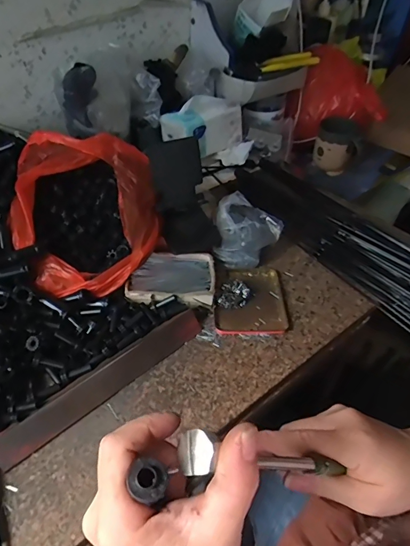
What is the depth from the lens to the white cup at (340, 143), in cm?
89.7
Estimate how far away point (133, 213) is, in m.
0.531
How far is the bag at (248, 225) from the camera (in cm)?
64.9
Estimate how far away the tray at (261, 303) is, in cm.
58.9
